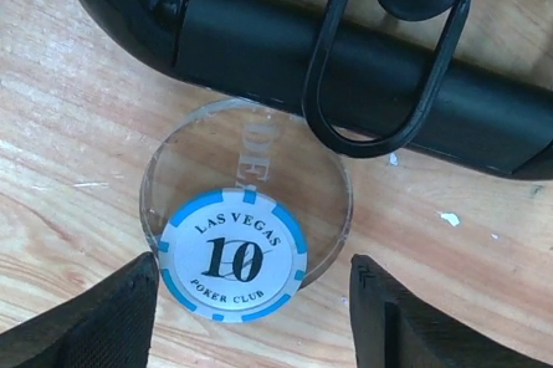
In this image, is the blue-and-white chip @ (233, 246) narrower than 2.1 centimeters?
no
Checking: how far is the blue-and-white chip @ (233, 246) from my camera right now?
Maybe 137 millimeters.
